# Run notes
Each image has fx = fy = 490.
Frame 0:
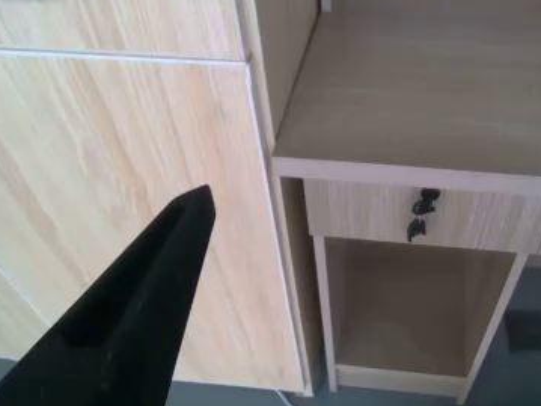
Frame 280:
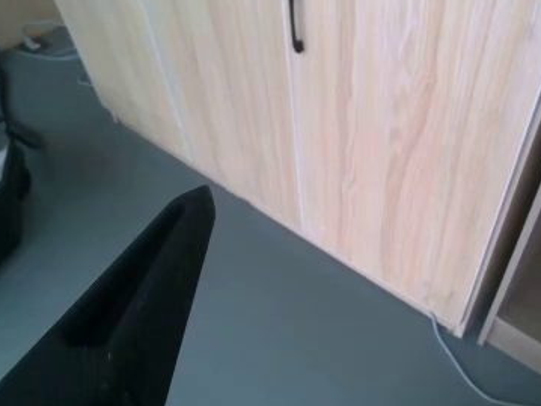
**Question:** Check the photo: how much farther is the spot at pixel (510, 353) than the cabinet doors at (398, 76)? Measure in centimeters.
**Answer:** 25.7 centimeters.

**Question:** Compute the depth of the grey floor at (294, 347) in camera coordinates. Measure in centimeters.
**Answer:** 100.0 centimeters.

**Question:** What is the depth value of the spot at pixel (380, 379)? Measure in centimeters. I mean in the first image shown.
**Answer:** 89.9 centimeters.

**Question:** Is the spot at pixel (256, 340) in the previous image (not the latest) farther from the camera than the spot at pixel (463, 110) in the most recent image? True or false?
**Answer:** True.

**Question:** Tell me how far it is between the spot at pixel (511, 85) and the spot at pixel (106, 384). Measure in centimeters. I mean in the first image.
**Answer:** 56.9 centimeters.

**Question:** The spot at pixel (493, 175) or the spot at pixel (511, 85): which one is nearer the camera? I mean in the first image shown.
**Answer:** The spot at pixel (493, 175).

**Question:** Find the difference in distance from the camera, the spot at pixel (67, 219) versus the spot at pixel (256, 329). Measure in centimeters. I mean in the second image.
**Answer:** 21.6 centimeters.

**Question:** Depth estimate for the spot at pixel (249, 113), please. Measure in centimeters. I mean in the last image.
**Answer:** 96.4 centimeters.

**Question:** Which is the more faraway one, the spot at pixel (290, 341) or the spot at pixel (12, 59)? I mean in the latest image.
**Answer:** The spot at pixel (12, 59).

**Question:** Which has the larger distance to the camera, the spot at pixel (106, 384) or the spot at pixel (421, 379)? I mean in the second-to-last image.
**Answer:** The spot at pixel (421, 379).

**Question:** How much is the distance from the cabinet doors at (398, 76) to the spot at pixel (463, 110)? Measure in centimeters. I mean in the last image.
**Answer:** 10.4 centimeters.

